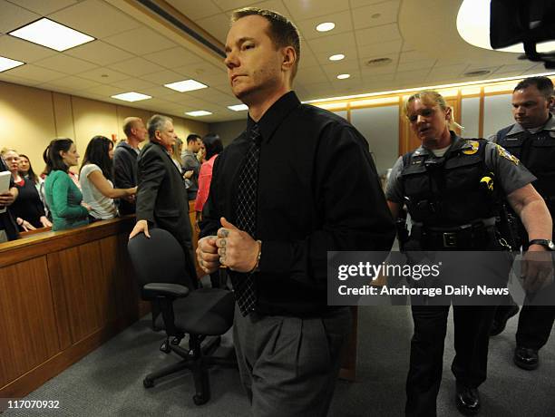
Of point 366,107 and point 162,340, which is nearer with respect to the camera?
point 162,340

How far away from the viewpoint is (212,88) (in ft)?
21.5

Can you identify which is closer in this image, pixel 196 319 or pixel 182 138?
pixel 196 319

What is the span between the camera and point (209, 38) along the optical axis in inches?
166

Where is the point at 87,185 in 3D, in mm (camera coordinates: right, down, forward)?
(-1598, -194, 2590)

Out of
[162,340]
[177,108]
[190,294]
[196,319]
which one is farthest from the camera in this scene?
[177,108]

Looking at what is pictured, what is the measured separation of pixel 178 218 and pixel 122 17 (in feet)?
8.25

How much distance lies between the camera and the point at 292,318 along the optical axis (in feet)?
2.64

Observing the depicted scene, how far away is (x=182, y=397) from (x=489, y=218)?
6.14 ft

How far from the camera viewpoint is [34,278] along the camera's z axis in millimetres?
1900

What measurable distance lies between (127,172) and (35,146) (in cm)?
460

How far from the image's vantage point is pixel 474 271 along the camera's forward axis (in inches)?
55.1

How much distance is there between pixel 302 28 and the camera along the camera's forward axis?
3939 mm

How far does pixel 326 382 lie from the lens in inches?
31.9

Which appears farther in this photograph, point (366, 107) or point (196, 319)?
point (366, 107)

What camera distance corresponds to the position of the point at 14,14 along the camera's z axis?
126 inches

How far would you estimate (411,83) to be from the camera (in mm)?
7301

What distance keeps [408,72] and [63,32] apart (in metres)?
5.81

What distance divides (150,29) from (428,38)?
150 inches

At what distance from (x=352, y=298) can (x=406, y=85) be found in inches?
312

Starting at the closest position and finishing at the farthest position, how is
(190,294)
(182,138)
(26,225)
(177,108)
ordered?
1. (190,294)
2. (26,225)
3. (177,108)
4. (182,138)

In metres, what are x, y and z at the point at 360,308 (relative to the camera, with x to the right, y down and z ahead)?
(0.76, 0.92, 2.84)

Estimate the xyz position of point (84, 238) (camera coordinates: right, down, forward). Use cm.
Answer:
(-141, 22, 225)
